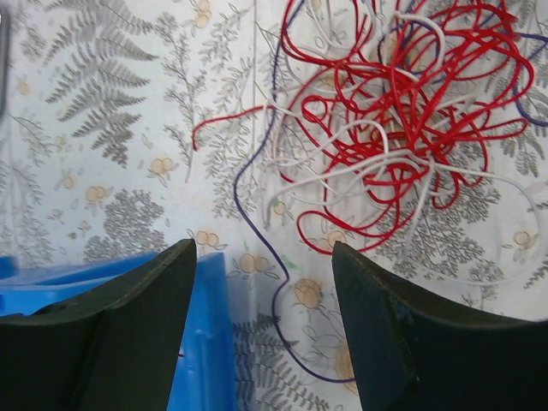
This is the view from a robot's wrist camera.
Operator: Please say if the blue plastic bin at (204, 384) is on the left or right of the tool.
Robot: left
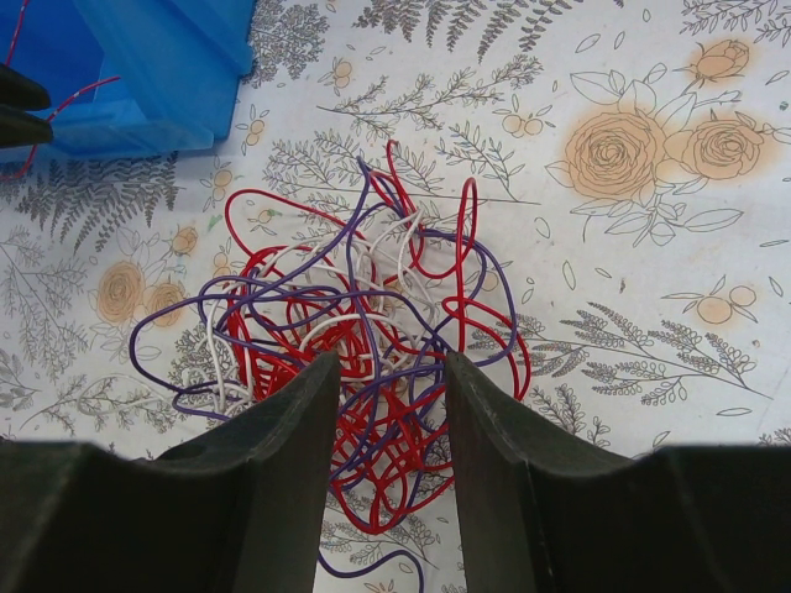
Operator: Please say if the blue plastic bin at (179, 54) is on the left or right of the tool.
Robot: left
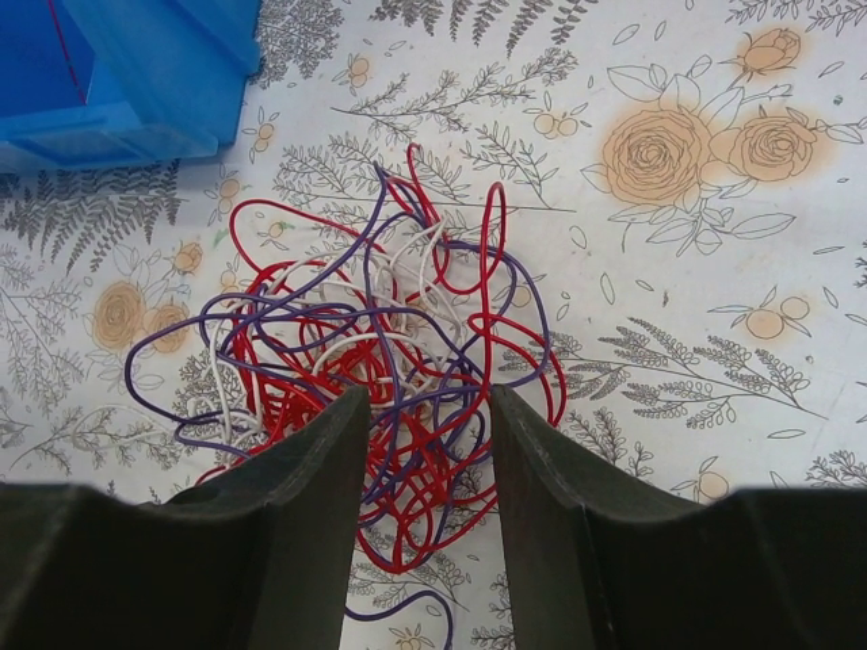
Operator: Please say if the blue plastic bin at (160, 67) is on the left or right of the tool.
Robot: left
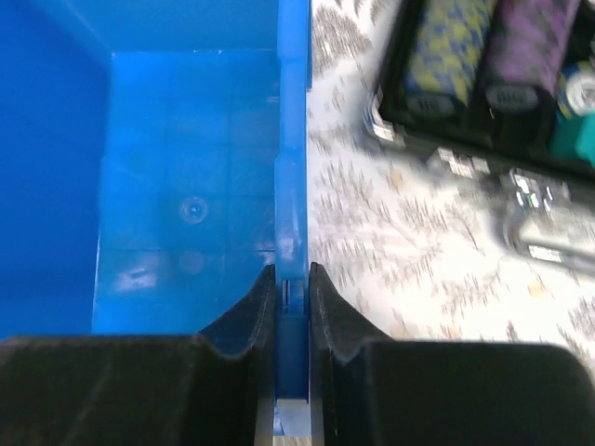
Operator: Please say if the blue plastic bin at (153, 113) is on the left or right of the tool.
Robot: left
